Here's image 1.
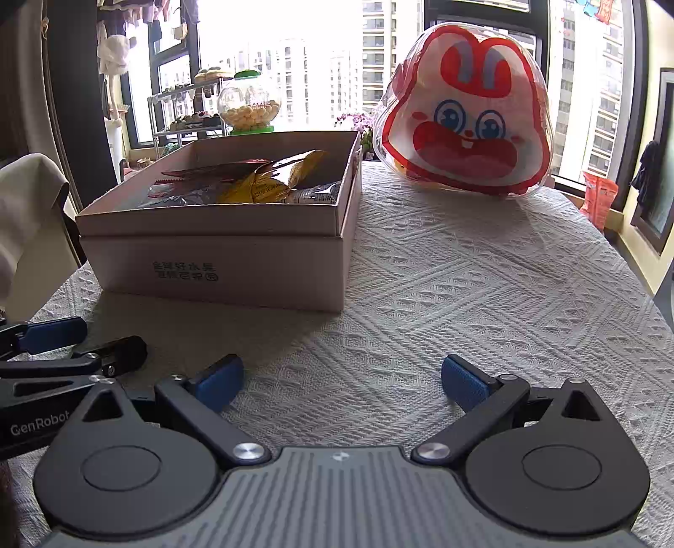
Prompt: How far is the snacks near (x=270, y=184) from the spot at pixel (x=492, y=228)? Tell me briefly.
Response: Straight line: 20.1cm.

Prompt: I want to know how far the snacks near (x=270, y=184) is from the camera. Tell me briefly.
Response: The snacks near (x=270, y=184) sits about 19.6cm away.

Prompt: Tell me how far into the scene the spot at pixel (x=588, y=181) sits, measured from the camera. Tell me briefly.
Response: The camera is 126.9cm from the spot at pixel (x=588, y=181).

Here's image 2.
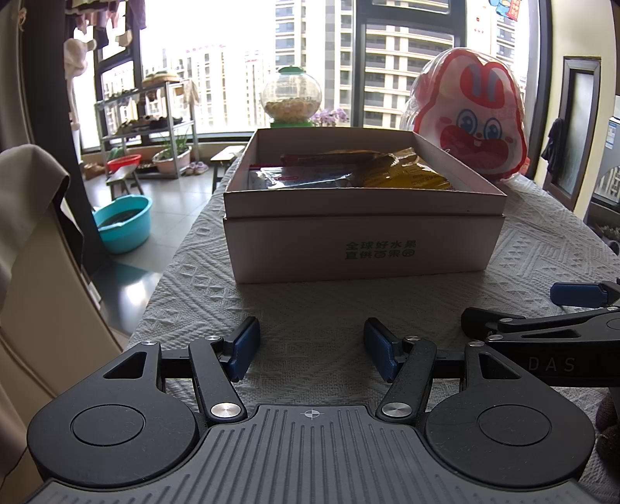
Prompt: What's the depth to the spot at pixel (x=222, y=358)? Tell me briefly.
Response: 9.4cm, roughly.

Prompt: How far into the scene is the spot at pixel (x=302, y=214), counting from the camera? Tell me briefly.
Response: It's 15.9cm away.

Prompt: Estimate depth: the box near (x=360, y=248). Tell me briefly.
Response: Approximately 17.6cm.

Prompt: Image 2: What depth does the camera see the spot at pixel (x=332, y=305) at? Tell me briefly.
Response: Estimated at 17.7cm.

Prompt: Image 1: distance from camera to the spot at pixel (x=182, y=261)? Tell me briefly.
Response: The spot at pixel (x=182, y=261) sits about 16.8cm away.

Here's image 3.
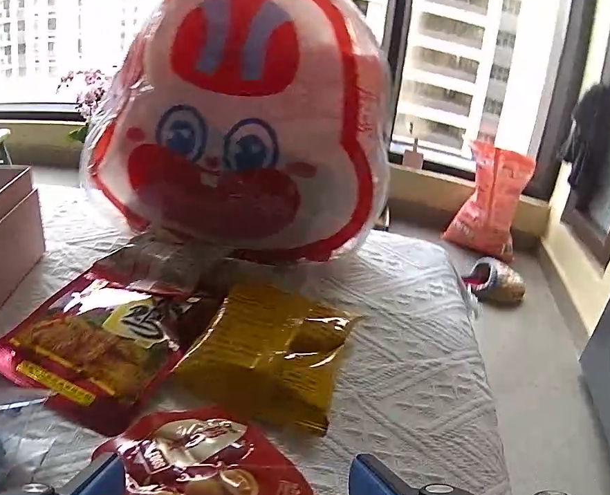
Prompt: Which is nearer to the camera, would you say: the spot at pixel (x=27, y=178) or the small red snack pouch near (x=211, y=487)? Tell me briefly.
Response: I'd say the small red snack pouch near (x=211, y=487).

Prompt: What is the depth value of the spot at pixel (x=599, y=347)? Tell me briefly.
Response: Estimated at 113.0cm.

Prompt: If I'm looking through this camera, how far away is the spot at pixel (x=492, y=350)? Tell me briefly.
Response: Somewhere near 125.0cm.

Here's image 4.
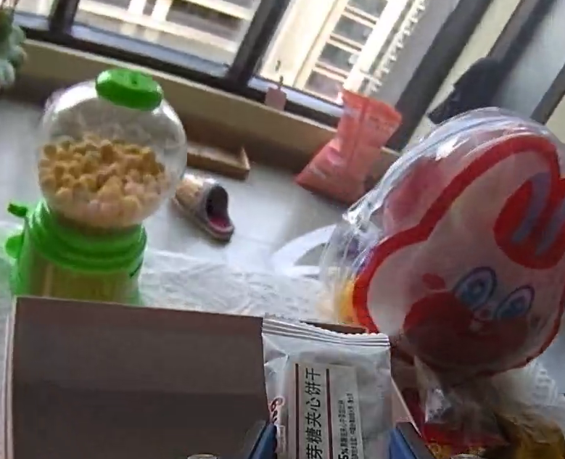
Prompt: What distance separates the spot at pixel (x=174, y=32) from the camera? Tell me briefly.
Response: It's 180.3cm away.

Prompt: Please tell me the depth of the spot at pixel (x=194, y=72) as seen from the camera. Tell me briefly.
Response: Close to 181.2cm.

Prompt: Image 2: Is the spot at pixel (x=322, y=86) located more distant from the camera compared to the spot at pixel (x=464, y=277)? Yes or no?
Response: Yes

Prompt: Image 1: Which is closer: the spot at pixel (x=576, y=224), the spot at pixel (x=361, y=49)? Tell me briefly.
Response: The spot at pixel (x=576, y=224) is nearer the lens.

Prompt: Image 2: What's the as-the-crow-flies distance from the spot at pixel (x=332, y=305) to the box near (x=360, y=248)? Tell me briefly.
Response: Close to 3.9cm.

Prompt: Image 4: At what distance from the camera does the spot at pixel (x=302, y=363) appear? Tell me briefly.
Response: Estimated at 15.0cm.

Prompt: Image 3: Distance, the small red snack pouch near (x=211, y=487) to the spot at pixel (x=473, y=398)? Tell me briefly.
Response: That's roughly 15.9cm.

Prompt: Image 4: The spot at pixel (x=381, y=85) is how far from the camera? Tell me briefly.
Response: Roughly 210.6cm.

